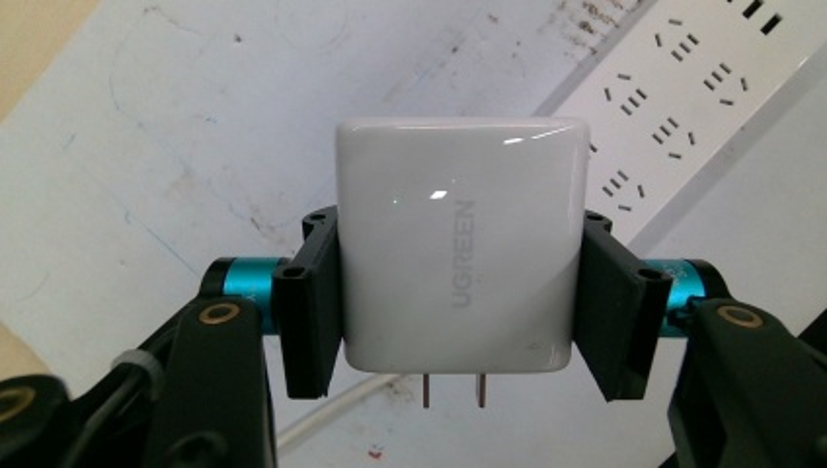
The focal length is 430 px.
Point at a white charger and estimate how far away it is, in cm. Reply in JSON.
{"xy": [463, 188], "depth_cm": 8.4}
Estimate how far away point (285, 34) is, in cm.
28.9
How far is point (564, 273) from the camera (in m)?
0.087
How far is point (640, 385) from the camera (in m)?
0.074
